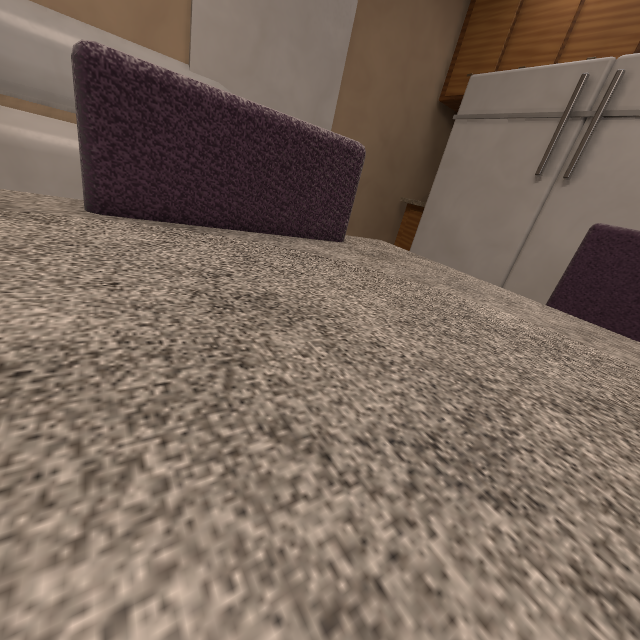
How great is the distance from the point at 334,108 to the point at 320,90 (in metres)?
0.197

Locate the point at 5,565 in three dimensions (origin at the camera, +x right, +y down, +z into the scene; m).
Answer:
(-0.088, 0.068, 0.084)

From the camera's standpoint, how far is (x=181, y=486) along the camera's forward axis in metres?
0.115

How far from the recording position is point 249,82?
2320 millimetres

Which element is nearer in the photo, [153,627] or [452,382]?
[153,627]

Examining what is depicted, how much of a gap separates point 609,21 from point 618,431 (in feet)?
11.568

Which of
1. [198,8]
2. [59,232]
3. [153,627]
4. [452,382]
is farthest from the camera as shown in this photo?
[198,8]

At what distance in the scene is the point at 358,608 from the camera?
94 millimetres

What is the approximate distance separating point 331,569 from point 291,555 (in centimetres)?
1.4

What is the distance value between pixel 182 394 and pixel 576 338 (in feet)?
1.667

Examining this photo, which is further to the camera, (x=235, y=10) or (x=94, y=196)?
(x=235, y=10)

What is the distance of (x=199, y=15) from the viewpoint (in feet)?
6.566

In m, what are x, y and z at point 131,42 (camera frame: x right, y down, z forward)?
(-1.194, -1.758, 1.916)

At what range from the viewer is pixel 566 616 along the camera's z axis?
105mm

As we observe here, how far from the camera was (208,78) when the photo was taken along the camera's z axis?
85.67 inches

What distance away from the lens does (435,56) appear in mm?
3117

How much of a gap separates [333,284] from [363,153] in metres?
0.398

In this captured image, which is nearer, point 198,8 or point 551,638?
point 551,638

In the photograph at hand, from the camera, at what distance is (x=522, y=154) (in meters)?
2.253

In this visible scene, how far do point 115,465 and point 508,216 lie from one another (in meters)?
2.854

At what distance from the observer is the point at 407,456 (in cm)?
15.5

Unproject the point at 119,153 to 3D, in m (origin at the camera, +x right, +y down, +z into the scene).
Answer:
(-0.283, -0.235, 0.427)

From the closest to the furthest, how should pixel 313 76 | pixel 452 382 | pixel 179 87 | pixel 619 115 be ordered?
pixel 452 382, pixel 179 87, pixel 619 115, pixel 313 76
